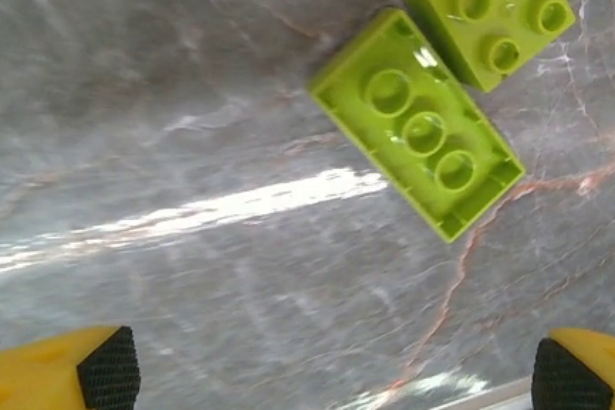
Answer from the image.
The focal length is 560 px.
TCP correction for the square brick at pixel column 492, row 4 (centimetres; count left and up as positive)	[-3.8, 4.4]
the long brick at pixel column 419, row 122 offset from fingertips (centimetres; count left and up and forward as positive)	[-2.3, 1.0, 7.4]
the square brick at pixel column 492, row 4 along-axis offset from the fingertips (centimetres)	6.9
